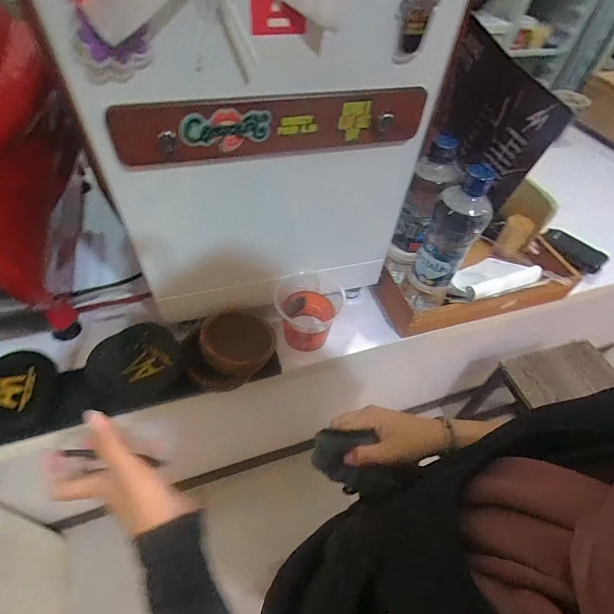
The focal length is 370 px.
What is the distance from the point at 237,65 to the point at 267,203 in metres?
0.14

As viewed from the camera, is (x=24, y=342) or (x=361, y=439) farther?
(x=24, y=342)

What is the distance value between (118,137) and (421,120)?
277mm

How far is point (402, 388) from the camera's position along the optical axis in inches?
55.08

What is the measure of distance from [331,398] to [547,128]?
110.0 cm

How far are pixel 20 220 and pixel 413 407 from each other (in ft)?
4.35

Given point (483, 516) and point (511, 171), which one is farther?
point (511, 171)

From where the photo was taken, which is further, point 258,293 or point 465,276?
point 465,276

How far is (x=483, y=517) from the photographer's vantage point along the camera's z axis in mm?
183

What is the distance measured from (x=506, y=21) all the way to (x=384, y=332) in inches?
57.43

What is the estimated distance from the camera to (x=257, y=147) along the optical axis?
343 millimetres

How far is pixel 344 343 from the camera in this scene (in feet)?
1.81

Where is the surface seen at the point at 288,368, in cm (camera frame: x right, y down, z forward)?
(-2.7, 8.9, 53.7)

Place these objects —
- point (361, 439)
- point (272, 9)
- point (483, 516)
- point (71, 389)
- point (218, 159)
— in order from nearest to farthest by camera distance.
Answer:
point (483, 516) < point (272, 9) < point (218, 159) < point (361, 439) < point (71, 389)

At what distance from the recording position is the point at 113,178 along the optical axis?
33.4cm

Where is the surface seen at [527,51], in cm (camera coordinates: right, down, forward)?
(95.1, -110.5, 159.9)

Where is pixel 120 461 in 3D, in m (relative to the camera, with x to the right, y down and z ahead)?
(-0.144, 0.119, 0.285)

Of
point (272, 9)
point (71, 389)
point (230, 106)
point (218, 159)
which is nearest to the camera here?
point (272, 9)

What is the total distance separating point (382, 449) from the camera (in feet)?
1.23

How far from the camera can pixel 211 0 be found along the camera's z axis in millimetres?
255

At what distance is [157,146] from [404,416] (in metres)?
0.36

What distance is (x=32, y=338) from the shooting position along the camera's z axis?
0.52 m

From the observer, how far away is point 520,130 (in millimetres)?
386
